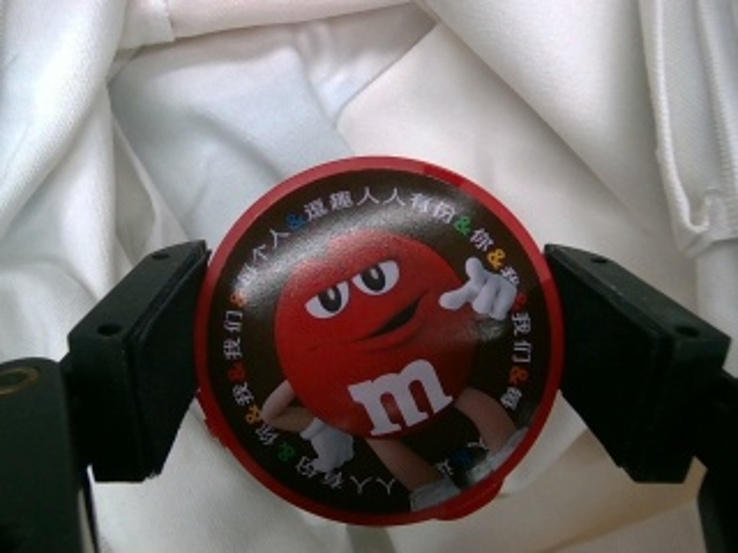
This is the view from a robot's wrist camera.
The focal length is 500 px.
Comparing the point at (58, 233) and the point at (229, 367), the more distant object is the point at (58, 233).
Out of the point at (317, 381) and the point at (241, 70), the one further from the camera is the point at (241, 70).
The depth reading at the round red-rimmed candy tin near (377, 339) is 78 mm.
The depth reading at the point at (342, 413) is 77 mm.
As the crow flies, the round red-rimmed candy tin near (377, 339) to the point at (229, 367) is 24 mm.
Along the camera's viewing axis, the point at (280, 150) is 186 mm out.
